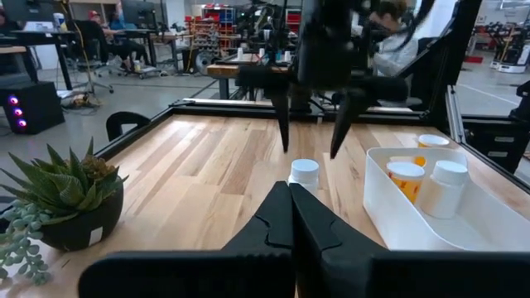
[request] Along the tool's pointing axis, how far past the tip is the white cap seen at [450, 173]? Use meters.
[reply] about 0.213 meters
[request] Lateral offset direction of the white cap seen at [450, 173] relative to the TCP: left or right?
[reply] right
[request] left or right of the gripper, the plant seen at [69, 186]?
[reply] left
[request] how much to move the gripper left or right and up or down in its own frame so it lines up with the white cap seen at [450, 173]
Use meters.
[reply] right by 0.222 meters; down by 0.087 meters
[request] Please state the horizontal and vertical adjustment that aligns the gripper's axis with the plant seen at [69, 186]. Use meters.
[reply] left by 0.201 meters; down by 0.064 meters
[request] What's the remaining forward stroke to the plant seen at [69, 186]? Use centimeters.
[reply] about 13.1 centimeters
